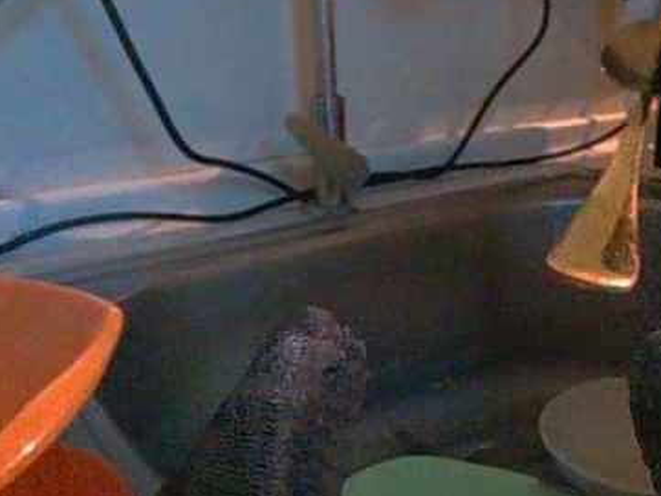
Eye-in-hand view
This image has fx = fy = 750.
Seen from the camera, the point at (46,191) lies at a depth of 53.2 centimetres.
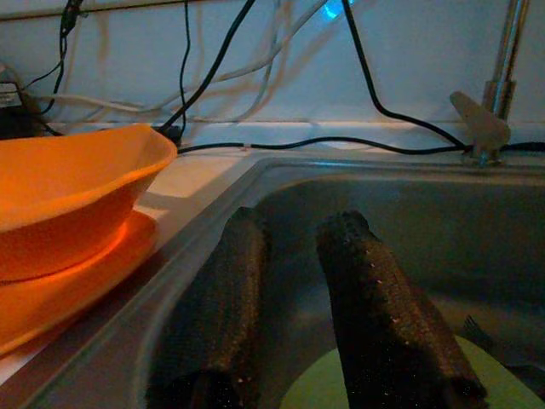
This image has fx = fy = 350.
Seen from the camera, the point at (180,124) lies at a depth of 51.8 centimetres.
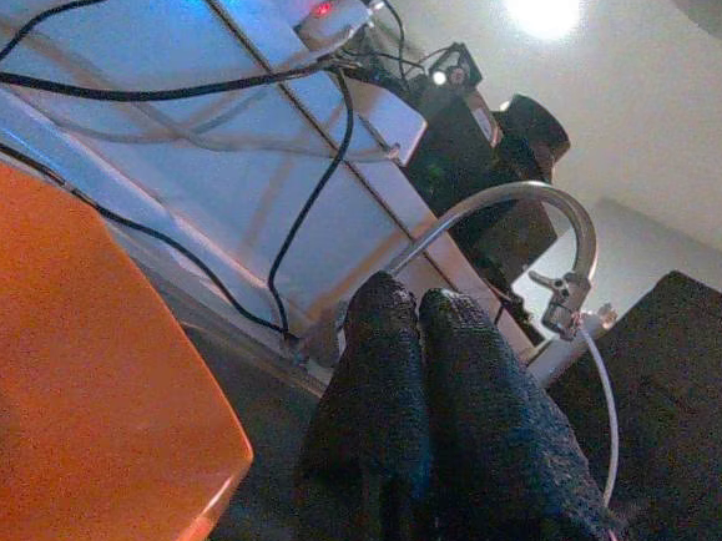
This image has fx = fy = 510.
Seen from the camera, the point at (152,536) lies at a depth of 15.9 centimetres.
